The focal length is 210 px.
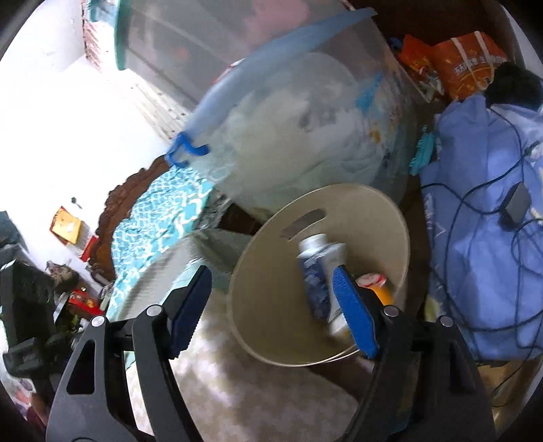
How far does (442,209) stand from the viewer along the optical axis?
11.47 inches

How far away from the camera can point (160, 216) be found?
1.30 m

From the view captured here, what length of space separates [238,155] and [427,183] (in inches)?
15.34

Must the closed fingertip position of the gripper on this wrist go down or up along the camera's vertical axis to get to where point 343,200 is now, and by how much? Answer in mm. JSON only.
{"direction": "up", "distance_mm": 60}

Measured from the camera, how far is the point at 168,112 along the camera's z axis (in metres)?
1.61

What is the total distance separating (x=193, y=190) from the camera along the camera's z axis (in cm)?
88.6

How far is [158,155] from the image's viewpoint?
2.22 m

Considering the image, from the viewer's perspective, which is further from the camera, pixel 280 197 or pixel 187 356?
pixel 280 197

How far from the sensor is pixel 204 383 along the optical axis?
152mm

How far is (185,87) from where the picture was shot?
1.076ft

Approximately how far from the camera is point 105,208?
1862mm

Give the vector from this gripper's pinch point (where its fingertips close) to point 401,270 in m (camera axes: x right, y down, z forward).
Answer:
(0.100, 0.003, 0.006)

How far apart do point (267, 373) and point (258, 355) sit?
0.03 m

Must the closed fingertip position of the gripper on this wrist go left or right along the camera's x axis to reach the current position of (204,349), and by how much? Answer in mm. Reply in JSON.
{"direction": "left", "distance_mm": 72}

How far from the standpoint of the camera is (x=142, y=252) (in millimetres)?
1101

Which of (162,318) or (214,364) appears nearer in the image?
(162,318)

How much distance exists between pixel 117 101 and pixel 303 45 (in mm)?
2860

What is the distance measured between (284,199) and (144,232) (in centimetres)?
151.7

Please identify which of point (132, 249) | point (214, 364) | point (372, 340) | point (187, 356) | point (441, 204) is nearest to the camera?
point (372, 340)

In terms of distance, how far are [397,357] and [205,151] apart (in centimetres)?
30.7

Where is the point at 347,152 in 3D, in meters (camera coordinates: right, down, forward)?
(0.098, -0.086, 0.249)

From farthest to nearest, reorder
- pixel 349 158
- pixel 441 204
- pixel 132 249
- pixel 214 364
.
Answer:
pixel 132 249 → pixel 441 204 → pixel 349 158 → pixel 214 364

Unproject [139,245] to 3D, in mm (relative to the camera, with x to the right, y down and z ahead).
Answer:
(-945, 188, 1299)

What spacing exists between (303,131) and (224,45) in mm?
178

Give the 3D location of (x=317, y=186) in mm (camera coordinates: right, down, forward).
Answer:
(65, -45, 282)

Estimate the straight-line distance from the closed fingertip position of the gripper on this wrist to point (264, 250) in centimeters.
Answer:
17.5

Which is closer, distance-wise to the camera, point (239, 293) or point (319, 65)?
point (319, 65)
